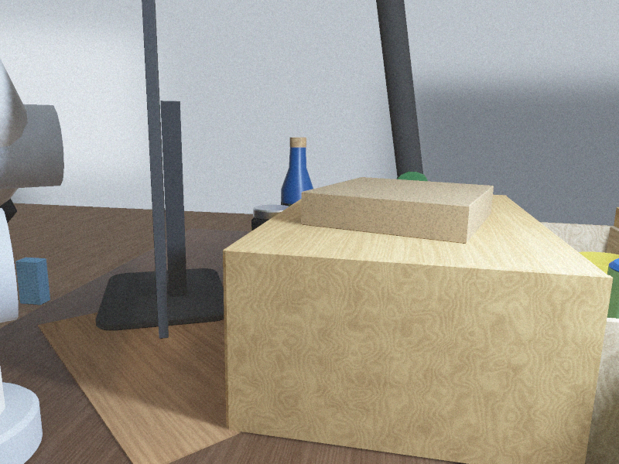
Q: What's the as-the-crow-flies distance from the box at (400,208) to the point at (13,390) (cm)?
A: 36.4 centimetres
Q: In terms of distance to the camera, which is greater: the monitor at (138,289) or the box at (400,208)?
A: the monitor
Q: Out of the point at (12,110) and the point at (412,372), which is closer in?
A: the point at (412,372)
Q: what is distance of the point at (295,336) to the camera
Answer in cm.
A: 39.5 centimetres
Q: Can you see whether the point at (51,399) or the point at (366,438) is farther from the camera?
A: the point at (51,399)
